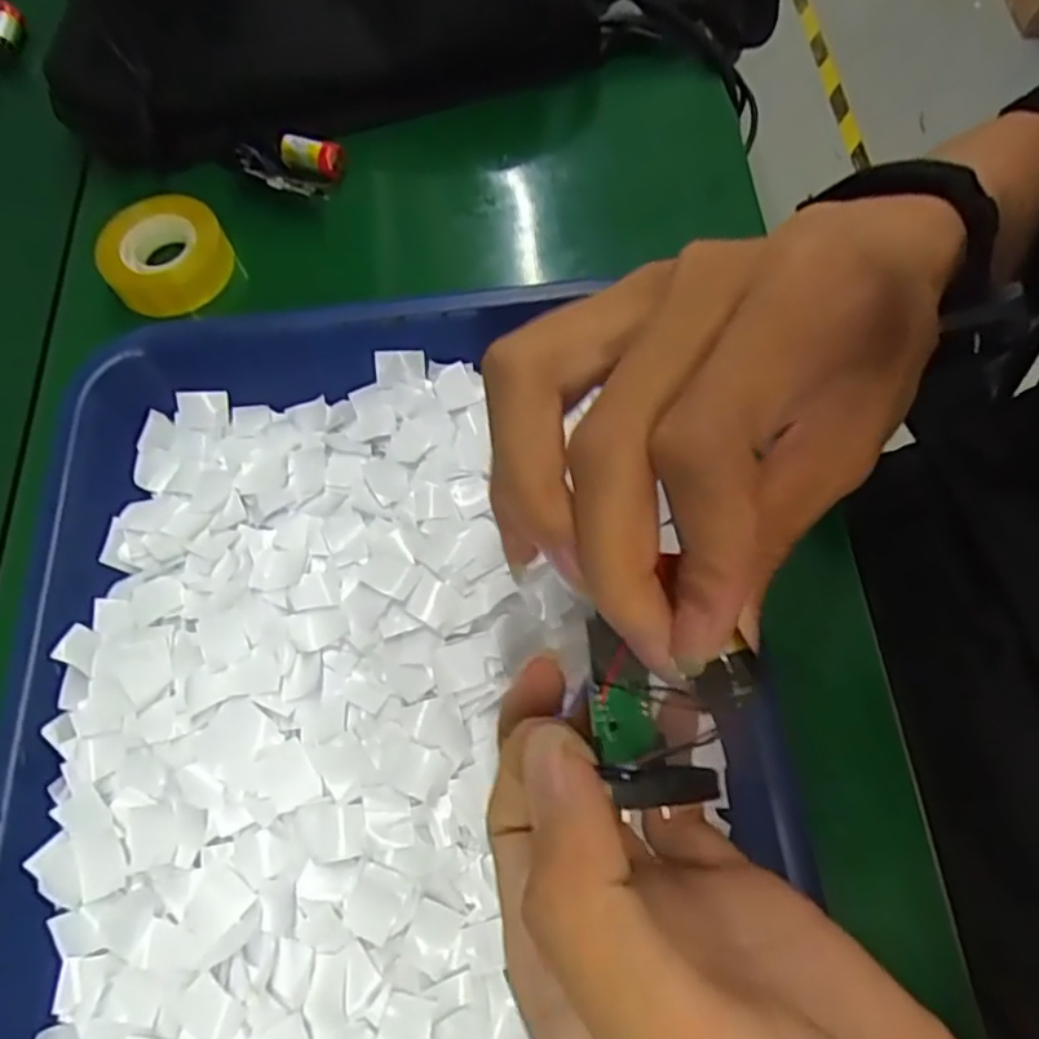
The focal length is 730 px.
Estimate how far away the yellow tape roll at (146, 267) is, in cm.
34.6
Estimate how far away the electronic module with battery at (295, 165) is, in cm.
36.5
